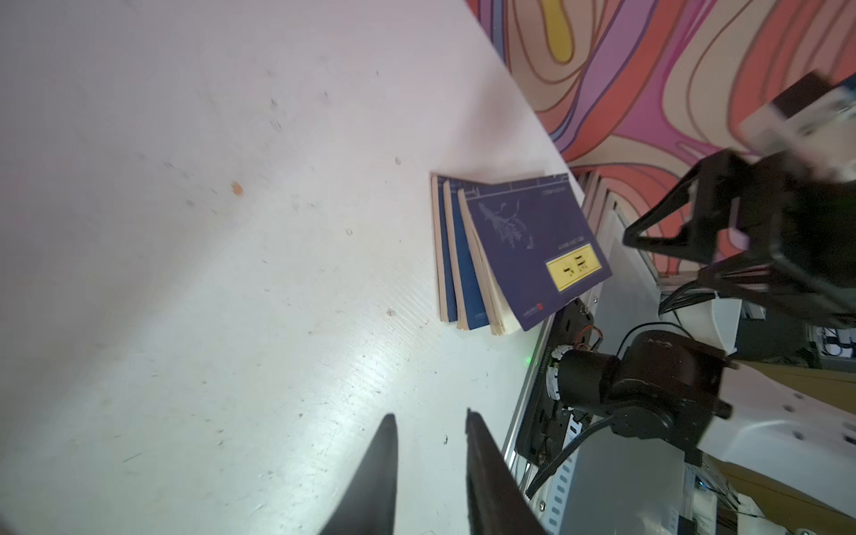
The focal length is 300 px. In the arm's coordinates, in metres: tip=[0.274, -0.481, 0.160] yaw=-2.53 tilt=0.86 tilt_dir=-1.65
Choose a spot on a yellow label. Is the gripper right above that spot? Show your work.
Yellow label: pixel (575, 264)
Where the gripper would land: (309, 367)
Offset right in the picture ≈ 0.265 m
Offset up in the picture ≈ 0.083 m
Picture right, in the arm's axes = (cos(yaw), sin(yaw)) = (cos(-2.53), sin(-2.53)) = (-0.819, -0.574)
Picture up, in the arm's axes = (-sin(yaw), cos(yaw)) = (0.574, -0.819)
Move = offset right * picture right + offset up * picture up = 0.265 * (-0.819, -0.574) + 0.083 * (0.574, -0.819) = (-0.169, -0.220) m
Target = tip + move = (0.274, -0.481) + (-0.169, -0.220) = (0.105, -0.701) m
Length of the move = sqrt((-0.169)^2 + (-0.220)^2) = 0.277 m
Lined up (within 0.02 m)? 0.277 >= 0.02, so no
